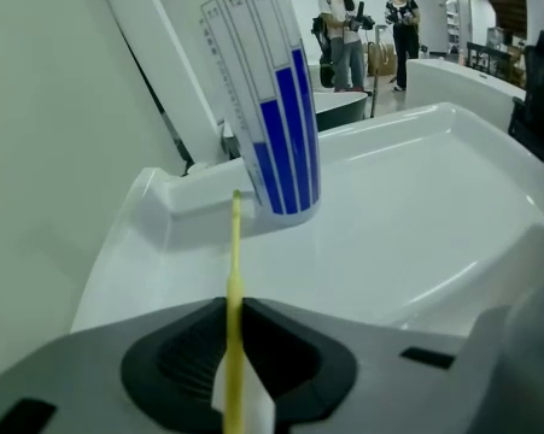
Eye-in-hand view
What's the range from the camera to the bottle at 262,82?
8.0 centimetres
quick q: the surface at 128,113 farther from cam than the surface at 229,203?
Yes
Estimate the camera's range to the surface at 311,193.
14.8 centimetres
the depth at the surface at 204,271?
15.2 centimetres
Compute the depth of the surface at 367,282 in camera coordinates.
12.4 centimetres
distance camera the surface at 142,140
55.2 centimetres
